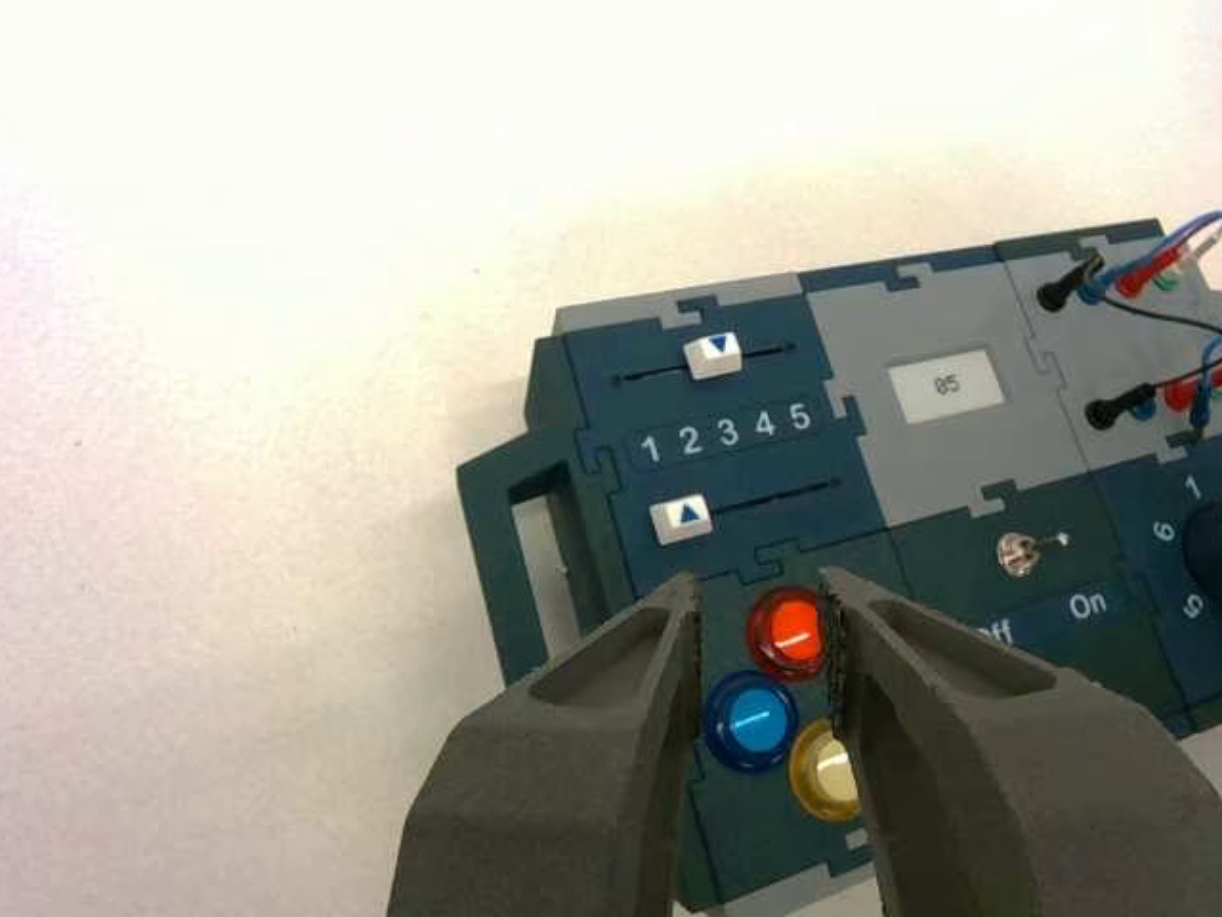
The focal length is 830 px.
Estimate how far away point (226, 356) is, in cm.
35.8
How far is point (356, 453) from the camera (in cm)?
35.8
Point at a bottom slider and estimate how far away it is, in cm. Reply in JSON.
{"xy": [682, 516], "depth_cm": 29.3}
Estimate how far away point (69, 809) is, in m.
0.296
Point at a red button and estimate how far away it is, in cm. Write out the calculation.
Position in the image: (787, 627)
Edges: (786, 585), (786, 679)
Span in pixels = 679 - 585 = 94 px
True span ≈ 3.2 cm
Distance = focal length * true span / span in pixels = 830 * 3.2 / 94 = 28.3 cm
